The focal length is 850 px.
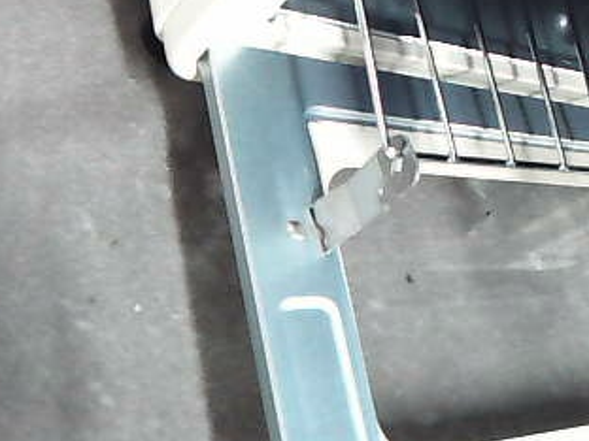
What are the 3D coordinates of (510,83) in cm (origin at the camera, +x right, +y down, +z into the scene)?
(8.2, -5.2, 32.4)

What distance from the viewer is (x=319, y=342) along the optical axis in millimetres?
228

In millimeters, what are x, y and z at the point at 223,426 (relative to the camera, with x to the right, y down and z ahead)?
(-21, 61, 251)

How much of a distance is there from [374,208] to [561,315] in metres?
0.166

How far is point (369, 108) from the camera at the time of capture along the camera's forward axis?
0.276 meters

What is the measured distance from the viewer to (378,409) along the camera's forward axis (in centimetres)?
28.3

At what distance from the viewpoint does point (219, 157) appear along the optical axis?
0.242 meters

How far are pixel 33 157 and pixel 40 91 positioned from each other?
23 mm

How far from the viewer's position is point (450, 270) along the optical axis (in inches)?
12.92

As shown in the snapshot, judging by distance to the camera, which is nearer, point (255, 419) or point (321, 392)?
point (321, 392)

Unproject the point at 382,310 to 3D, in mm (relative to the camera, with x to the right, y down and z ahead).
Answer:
(31, 32, 302)

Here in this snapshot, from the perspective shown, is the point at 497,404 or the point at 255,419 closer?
the point at 255,419

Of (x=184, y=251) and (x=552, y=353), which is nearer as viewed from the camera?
(x=184, y=251)

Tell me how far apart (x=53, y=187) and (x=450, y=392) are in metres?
0.153

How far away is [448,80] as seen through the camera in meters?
0.307

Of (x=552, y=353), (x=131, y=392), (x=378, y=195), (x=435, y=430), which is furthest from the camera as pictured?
(x=552, y=353)

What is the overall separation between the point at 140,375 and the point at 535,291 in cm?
17.9

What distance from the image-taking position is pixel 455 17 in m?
0.316

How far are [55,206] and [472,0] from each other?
174 mm

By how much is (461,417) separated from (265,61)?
0.469 feet

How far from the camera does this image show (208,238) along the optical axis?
275mm

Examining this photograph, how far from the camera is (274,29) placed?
0.253 metres

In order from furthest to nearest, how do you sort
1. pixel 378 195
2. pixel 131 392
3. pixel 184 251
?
pixel 184 251, pixel 131 392, pixel 378 195
